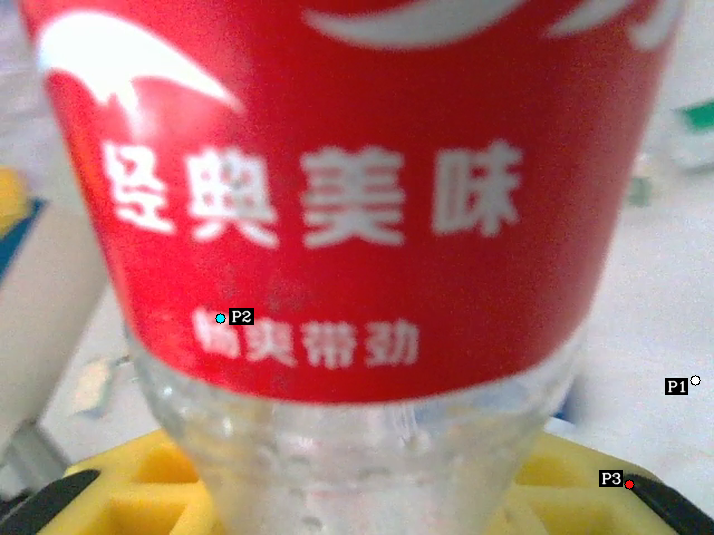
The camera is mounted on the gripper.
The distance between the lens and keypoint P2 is 5.3 cm.
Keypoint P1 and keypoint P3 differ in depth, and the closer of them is keypoint P3.
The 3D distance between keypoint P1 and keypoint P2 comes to 30.6 cm.
